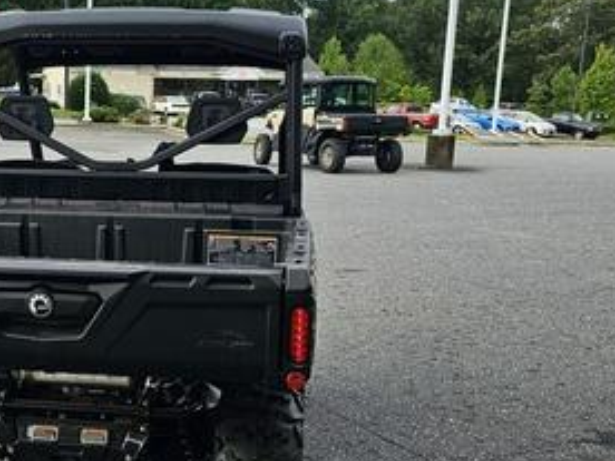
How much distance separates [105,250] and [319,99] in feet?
55.6

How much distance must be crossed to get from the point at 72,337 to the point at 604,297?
22.4 feet

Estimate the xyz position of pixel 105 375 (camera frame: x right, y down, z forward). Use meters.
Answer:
(-0.61, 0.44, 2.92)

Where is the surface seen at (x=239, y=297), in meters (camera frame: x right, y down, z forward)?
(-0.19, 0.19, 2.74)

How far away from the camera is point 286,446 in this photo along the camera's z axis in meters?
3.07

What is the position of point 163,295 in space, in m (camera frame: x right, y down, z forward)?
(-0.41, 0.18, 2.76)

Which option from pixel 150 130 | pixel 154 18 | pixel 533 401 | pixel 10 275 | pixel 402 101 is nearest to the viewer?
pixel 10 275

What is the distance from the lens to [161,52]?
435 cm

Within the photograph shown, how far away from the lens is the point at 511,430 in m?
5.14

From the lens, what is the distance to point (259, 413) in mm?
3126

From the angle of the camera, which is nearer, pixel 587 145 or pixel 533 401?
pixel 533 401

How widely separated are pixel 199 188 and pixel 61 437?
1.60 meters

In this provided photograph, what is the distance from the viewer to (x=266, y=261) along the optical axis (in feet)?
13.5

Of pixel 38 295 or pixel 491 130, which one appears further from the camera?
pixel 491 130

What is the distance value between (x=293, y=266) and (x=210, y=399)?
618 mm

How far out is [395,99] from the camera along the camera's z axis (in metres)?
69.7

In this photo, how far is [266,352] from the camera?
109 inches

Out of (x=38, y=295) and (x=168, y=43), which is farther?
(x=168, y=43)

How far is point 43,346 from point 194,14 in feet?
6.04

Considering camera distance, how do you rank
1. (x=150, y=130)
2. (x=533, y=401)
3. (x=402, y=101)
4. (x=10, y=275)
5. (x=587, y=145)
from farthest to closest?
(x=402, y=101) → (x=587, y=145) → (x=150, y=130) → (x=533, y=401) → (x=10, y=275)

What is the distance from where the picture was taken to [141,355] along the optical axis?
278 centimetres

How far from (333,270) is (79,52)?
5068mm

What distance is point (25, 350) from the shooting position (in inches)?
110
